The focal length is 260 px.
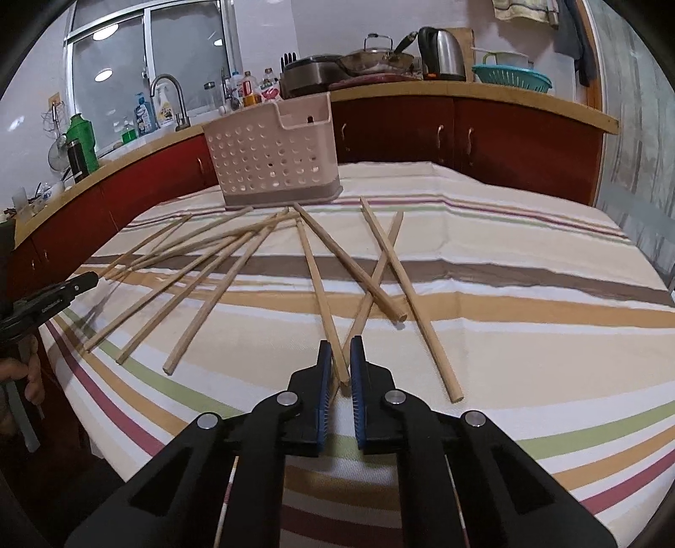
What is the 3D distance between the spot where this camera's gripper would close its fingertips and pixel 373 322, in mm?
38

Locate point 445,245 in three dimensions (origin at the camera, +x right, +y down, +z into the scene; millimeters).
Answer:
(93, -34, 211)

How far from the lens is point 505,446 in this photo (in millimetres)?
52

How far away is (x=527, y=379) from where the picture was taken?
10.7cm

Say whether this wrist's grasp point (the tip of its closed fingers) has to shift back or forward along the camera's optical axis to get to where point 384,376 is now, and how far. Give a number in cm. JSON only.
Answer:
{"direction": "back", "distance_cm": 3.5}

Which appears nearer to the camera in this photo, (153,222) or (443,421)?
(443,421)

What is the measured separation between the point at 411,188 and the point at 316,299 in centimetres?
23.4

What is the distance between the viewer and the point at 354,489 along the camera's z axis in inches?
3.30

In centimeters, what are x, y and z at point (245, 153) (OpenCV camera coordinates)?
(-12.4, -17.6, 29.8)

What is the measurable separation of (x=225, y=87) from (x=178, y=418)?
1586mm

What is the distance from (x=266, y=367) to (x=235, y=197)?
302 mm

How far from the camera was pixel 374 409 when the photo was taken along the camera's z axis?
7.7 centimetres

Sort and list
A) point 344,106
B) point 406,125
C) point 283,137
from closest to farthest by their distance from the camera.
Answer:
point 283,137, point 406,125, point 344,106

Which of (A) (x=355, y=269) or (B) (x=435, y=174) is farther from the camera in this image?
(B) (x=435, y=174)

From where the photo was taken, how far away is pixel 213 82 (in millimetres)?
1026

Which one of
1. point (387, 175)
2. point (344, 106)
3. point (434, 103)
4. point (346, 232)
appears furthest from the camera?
point (344, 106)

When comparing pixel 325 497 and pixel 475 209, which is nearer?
pixel 325 497

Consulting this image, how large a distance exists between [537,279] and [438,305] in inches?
3.73

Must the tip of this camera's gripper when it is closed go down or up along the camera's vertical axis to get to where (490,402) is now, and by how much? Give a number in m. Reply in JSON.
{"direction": "down", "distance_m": 0.022}

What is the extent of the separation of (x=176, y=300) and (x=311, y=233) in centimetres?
14.9

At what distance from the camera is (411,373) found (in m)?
0.127

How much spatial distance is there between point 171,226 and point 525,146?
29.33 inches

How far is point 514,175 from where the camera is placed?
0.472 m

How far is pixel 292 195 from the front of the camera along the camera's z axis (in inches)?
12.90

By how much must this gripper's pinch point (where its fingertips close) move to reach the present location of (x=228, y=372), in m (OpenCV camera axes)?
(-0.068, 0.016, 0.011)

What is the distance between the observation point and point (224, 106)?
105.8 cm

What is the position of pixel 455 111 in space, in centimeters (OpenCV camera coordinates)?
(28.6, -42.4, 48.3)
